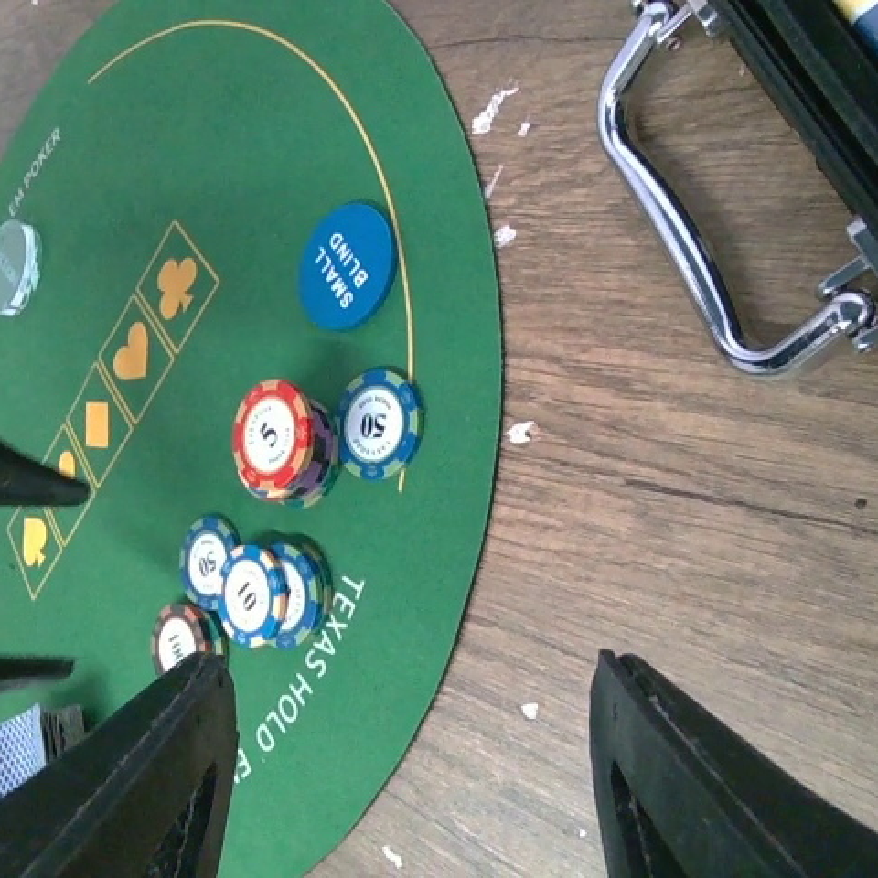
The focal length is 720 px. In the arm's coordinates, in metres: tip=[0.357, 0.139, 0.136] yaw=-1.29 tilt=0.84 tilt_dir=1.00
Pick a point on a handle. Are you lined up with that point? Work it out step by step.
Handle: pixel (851, 310)
Where the gripper would land, going straight down: (686, 623)
Error right in the picture ≈ 0.047 m
Error up in the picture ≈ 0.071 m
Picture right, in the arm's axes = (cos(yaw), sin(yaw)) = (cos(-1.29), sin(-1.29)) = (0.277, -0.961)
Picture up, in the arm's axes = (-sin(yaw), cos(yaw)) = (0.961, 0.277)
Move = error right × picture right + error up × picture up = 0.047 × (0.277, -0.961) + 0.071 × (0.961, 0.277) = (0.081, -0.025) m
New position = tip + move = (0.357, 0.139) + (0.081, -0.025) = (0.438, 0.114) m
Distance to move = √(0.081² + (-0.025)²) = 0.085 m
Lined up (within 0.02 m)? 0.085 ≥ 0.02, so no
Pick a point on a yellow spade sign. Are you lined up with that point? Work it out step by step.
Yellow spade sign: pixel (33, 525)
Where the gripper would land, going straight down: (686, 623)
Error right in the picture ≈ -0.366 m
Error up in the picture ≈ 0.033 m
Picture right, in the arm's axes = (cos(yaw), sin(yaw)) = (cos(-1.29), sin(-1.29)) = (0.277, -0.961)
Picture up, in the arm's axes = (-sin(yaw), cos(yaw)) = (0.961, 0.277)
Move = error right × picture right + error up × picture up = -0.366 × (0.277, -0.961) + 0.033 × (0.961, 0.277) = (-0.070, 0.361) m
New position = tip + move = (0.357, 0.139) + (-0.070, 0.361) = (0.287, 0.500) m
Distance to move = √((-0.070)² + 0.361²) = 0.368 m
Lined up (within 0.02 m)? 0.368 ≥ 0.02, so no
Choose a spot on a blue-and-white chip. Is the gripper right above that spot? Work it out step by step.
Blue-and-white chip: pixel (352, 255)
Where the gripper would land, going straight down: (686, 623)
Error right in the picture ≈ -0.113 m
Error up in the picture ≈ 0.131 m
Picture right, in the arm's axes = (cos(yaw), sin(yaw)) = (cos(-1.29), sin(-1.29)) = (0.277, -0.961)
Picture up, in the arm's axes = (-sin(yaw), cos(yaw)) = (0.961, 0.277)
Move = error right × picture right + error up × picture up = -0.113 × (0.277, -0.961) + 0.131 × (0.961, 0.277) = (0.095, 0.145) m
New position = tip + move = (0.357, 0.139) + (0.095, 0.145) = (0.452, 0.284) m
Distance to move = √(0.095² + 0.145²) = 0.173 m
Lined up (within 0.02 m)? 0.173 ≥ 0.02, so no
